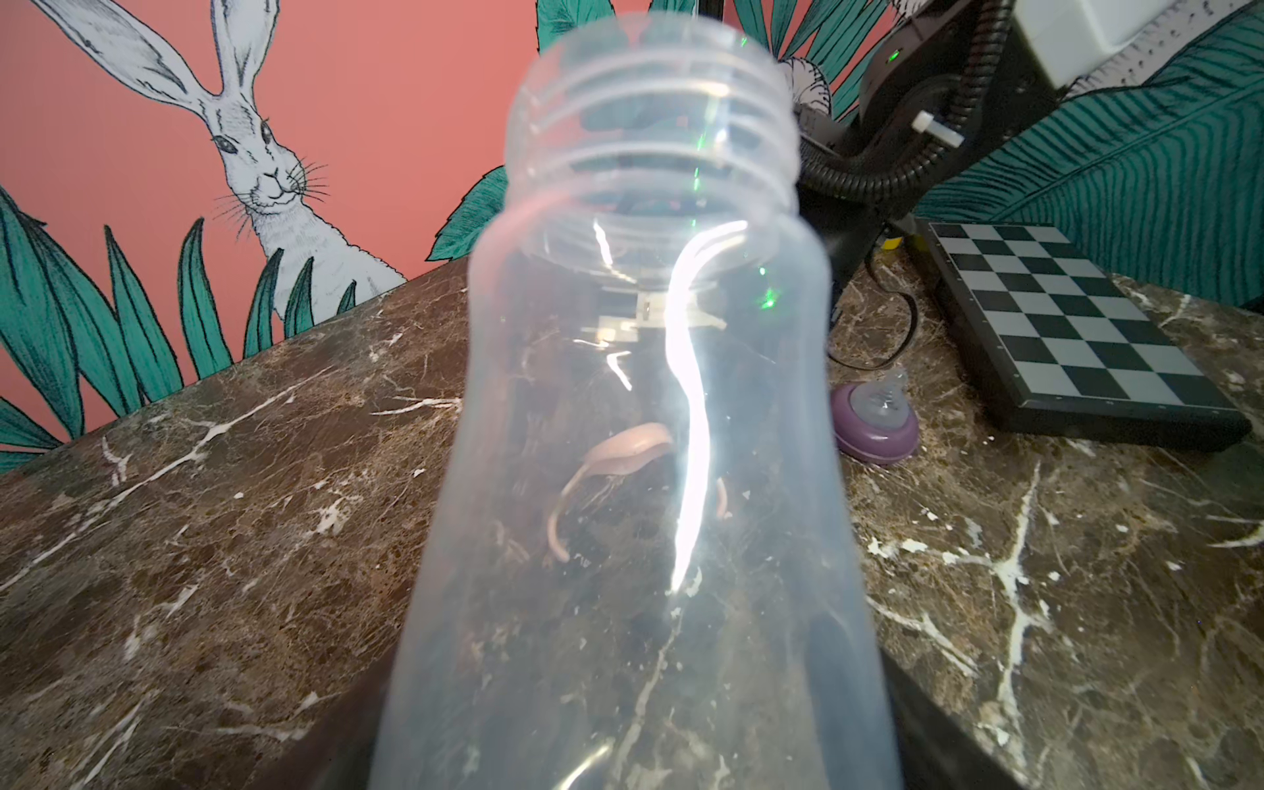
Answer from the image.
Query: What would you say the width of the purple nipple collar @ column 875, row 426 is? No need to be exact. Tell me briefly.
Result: Approximately 0.06 metres.
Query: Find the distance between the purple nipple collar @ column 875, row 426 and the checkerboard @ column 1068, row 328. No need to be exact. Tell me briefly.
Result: Around 0.22 metres, point to point.
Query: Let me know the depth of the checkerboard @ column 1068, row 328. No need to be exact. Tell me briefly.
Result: Depth: 0.38 metres.
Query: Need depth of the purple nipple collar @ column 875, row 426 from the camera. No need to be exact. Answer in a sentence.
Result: The camera is 0.32 metres from the purple nipple collar @ column 875, row 426.
